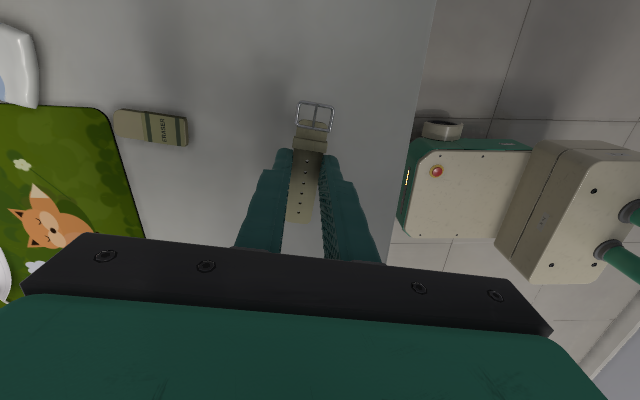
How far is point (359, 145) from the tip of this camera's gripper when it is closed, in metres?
0.071

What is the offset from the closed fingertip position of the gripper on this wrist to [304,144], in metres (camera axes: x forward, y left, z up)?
(-0.014, 0.000, 0.014)

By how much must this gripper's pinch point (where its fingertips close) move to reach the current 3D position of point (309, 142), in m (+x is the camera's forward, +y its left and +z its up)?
(-0.015, -0.003, 0.015)

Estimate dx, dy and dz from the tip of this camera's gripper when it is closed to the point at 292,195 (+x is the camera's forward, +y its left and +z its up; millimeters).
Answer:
(8, 11, -22)

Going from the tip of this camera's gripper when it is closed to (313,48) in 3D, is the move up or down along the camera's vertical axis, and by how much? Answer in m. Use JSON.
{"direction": "up", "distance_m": 0.094}

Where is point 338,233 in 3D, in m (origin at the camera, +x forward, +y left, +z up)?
(0.114, -0.008, -0.014)

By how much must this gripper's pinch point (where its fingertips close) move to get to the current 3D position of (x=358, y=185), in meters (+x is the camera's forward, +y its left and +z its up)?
(0.066, -0.049, -0.011)

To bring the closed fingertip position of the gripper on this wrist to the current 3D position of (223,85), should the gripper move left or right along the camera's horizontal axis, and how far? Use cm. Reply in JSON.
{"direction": "left", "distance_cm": 6.9}

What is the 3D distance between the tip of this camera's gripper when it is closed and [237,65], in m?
0.099

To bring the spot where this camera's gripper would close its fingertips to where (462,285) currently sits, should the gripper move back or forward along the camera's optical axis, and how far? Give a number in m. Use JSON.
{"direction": "back", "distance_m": 0.125}

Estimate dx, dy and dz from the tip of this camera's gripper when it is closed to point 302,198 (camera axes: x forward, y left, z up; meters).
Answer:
(0.010, 0.003, -0.024)

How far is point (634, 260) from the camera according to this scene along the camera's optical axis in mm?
758

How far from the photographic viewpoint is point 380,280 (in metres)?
0.077

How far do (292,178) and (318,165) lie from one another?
22 mm

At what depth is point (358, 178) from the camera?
268 millimetres

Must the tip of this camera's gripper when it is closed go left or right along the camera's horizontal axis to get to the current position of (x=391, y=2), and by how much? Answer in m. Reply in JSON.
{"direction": "right", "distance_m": 0.064}

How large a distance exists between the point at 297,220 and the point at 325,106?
0.308 ft

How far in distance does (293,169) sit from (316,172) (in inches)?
0.69

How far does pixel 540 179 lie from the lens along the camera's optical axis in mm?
850

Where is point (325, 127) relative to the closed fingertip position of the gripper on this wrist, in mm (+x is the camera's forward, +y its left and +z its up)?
(-17, -15, 25)
